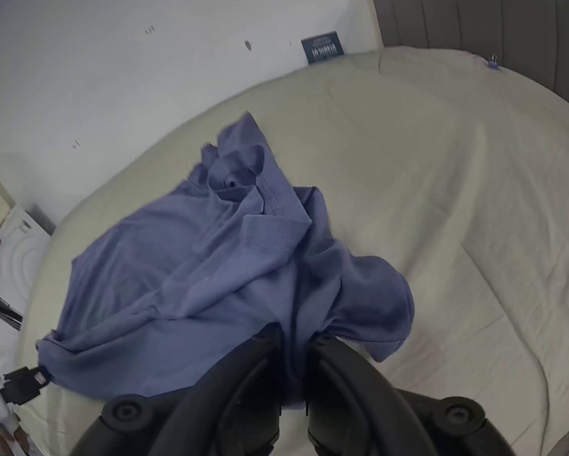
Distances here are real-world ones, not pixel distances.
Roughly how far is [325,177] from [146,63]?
3.243 feet

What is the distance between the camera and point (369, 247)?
18.2cm

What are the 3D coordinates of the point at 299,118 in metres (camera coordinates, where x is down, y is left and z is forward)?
(-0.208, -0.026, 0.388)

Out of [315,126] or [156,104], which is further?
[156,104]

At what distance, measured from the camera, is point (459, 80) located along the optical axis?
29.1 centimetres

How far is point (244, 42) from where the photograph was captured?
0.710 m

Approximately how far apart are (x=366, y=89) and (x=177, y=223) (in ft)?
1.416

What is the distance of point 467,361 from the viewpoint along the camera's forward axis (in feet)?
0.319

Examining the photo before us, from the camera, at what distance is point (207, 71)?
761 millimetres

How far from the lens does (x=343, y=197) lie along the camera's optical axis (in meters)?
0.227

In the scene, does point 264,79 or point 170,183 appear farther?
point 264,79

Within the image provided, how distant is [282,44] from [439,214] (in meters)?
0.979

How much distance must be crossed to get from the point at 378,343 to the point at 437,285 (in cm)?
7.0

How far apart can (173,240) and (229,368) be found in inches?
9.19

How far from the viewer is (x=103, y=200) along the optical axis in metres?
0.651

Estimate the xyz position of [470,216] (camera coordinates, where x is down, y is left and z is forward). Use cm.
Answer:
(-1.1, -17.1, 15.6)

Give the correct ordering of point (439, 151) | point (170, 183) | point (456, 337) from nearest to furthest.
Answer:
point (456, 337)
point (439, 151)
point (170, 183)

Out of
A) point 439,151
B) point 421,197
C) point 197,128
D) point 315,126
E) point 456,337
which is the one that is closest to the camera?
point 456,337

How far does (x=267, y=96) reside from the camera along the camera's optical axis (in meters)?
0.588

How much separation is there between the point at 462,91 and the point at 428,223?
33.1cm

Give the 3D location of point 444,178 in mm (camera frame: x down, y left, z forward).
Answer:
(-52, -168, 191)

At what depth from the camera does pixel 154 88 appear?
0.739m
